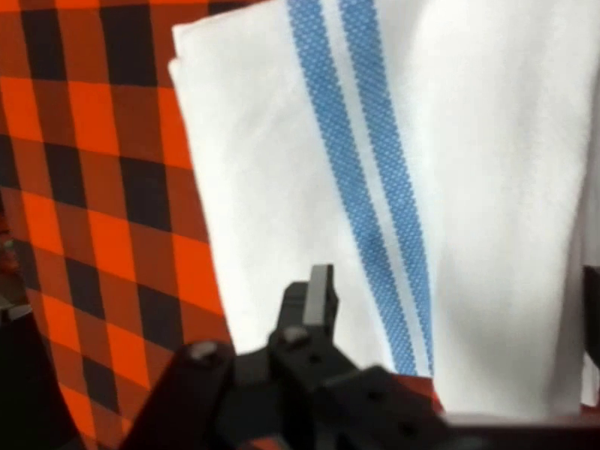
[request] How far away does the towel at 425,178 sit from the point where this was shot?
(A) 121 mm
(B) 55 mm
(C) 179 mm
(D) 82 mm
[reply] (C)
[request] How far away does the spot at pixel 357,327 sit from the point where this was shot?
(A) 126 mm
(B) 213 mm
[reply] (B)
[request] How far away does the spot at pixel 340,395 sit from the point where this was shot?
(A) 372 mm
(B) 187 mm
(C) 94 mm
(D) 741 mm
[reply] (C)
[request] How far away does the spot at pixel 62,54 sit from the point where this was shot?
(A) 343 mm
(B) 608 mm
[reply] (A)
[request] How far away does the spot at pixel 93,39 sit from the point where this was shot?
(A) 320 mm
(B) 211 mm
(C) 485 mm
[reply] (A)
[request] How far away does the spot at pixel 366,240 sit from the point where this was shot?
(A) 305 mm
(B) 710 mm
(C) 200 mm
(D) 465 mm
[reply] (C)
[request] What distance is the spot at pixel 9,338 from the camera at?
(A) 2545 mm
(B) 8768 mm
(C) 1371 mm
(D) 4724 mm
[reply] (C)
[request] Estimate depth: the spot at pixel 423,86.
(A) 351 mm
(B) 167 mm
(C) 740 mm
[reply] (B)
